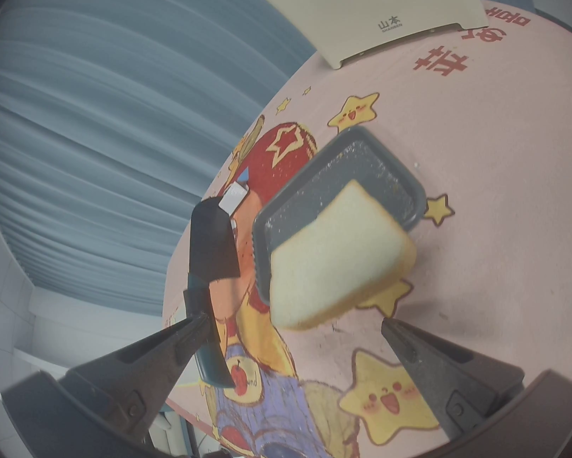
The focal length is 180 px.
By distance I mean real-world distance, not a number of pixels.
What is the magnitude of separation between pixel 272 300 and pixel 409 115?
177 mm

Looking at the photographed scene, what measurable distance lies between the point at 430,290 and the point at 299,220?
0.118m

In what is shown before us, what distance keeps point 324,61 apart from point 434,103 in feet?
0.819

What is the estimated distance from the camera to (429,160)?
0.095 meters

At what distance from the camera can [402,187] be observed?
0.337 feet

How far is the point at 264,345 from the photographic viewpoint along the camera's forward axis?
0.160 m

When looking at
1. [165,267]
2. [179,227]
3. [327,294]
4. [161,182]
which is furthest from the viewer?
[165,267]

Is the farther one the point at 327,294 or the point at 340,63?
the point at 340,63

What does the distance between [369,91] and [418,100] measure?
61 mm

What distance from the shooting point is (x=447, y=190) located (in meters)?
0.083

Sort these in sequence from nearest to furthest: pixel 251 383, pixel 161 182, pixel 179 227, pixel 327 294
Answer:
pixel 327 294 < pixel 251 383 < pixel 161 182 < pixel 179 227

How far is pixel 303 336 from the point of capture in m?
0.130

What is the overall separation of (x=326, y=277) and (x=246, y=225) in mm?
177

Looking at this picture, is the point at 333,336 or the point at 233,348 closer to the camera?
the point at 333,336

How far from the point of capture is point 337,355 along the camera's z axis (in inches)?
4.16

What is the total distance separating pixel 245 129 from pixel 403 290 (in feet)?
3.187

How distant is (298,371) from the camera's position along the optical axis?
0.403ft

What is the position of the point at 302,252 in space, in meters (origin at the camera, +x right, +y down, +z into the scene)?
(0.011, 0.016, 0.125)

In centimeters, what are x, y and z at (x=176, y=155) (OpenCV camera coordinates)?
(-59.6, -39.4, 87.7)

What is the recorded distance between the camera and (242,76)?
646 millimetres

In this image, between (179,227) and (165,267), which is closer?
(179,227)

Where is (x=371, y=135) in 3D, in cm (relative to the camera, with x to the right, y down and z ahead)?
(6.7, -7.4, 12.7)

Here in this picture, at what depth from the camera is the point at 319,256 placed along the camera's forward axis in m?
0.110
